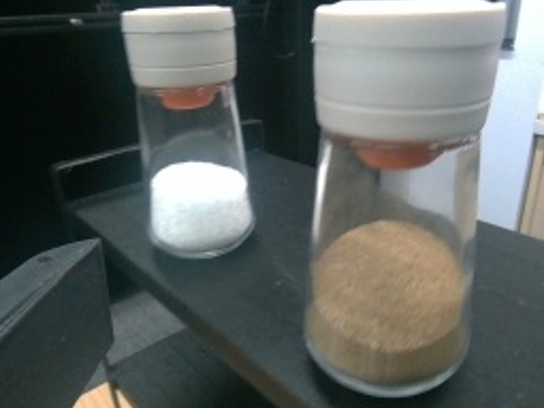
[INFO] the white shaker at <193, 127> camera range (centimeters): 26
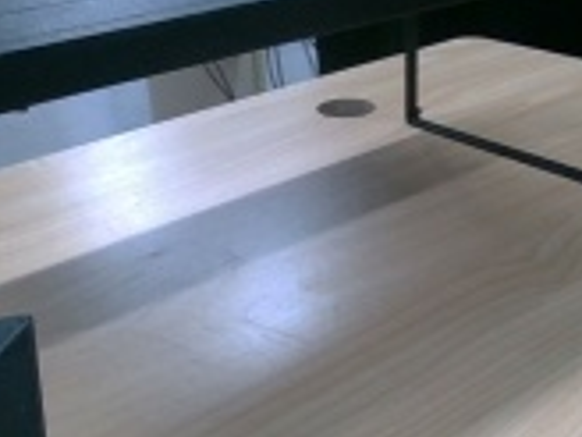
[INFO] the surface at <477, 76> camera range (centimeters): 83
